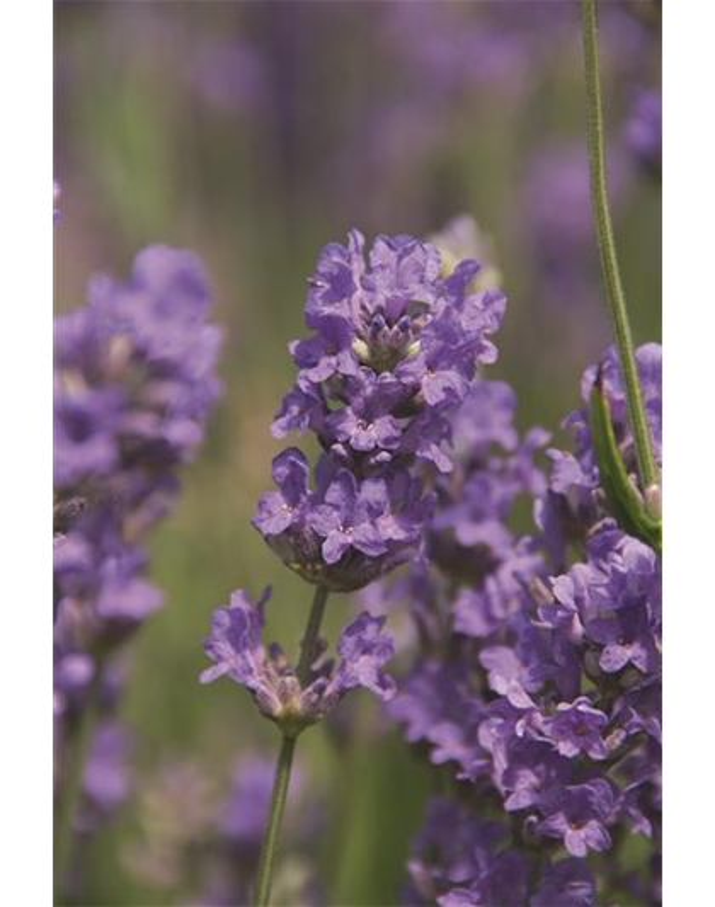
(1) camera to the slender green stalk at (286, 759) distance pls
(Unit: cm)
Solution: 23.7 cm
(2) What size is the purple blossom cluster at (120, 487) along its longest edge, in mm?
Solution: 67 mm
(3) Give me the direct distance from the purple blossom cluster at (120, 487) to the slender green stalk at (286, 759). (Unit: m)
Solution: 0.063 m
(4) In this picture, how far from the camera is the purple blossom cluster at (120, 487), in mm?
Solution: 292 mm
